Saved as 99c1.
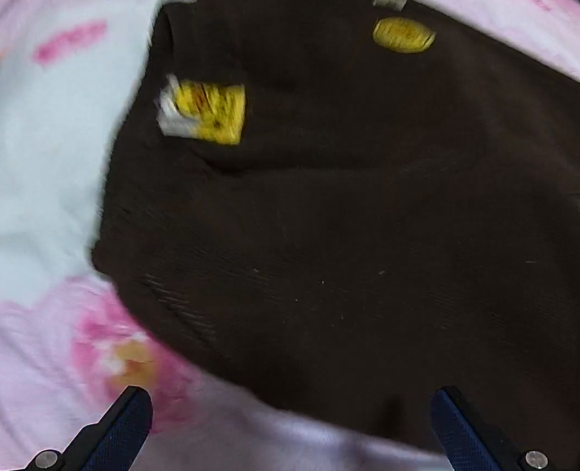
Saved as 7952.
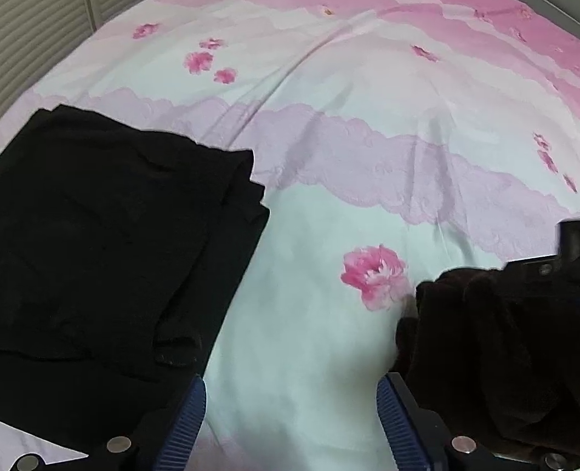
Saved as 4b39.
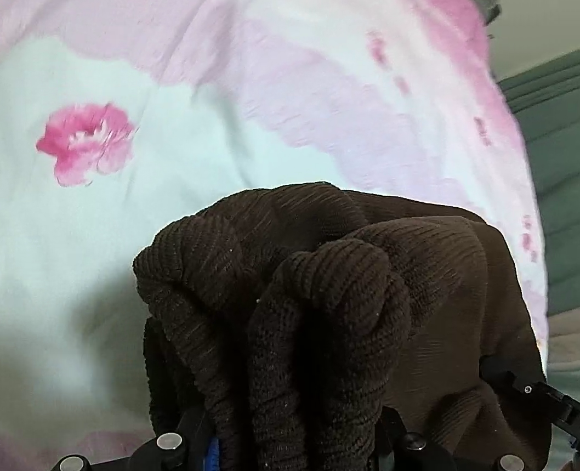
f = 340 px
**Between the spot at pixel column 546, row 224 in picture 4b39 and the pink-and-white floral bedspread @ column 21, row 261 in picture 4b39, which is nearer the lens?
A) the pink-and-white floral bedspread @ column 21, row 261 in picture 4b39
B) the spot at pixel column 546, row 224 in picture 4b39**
A

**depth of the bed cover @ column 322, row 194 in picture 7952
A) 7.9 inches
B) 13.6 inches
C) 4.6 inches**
B

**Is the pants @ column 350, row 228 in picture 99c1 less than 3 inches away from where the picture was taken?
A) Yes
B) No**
B

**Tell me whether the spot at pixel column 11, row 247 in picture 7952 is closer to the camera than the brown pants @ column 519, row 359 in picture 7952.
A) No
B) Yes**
A

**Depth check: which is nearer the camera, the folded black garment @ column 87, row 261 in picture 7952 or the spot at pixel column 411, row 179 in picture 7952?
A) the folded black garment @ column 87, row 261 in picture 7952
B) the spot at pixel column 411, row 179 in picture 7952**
A

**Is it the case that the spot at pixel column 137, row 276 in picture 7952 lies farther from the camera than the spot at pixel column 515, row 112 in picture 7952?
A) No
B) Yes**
A

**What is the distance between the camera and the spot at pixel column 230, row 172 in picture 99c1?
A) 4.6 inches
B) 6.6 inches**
B

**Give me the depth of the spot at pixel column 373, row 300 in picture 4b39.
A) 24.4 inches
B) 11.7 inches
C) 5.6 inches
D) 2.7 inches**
D

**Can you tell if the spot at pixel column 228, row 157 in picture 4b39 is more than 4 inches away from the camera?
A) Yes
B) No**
A

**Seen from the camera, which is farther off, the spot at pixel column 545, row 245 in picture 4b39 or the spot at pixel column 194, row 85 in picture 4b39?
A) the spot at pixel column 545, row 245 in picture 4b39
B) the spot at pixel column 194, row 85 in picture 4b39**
A

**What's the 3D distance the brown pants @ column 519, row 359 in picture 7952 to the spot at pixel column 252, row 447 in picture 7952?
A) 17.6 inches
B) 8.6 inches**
B

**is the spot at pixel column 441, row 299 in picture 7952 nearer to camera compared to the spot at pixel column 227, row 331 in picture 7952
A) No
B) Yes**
B

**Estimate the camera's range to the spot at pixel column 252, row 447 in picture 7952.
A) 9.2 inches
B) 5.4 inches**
A

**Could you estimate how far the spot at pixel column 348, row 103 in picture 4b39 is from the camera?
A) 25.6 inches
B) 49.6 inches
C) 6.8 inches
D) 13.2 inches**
D

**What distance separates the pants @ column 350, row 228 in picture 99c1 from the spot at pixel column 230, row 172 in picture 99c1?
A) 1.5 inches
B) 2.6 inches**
B

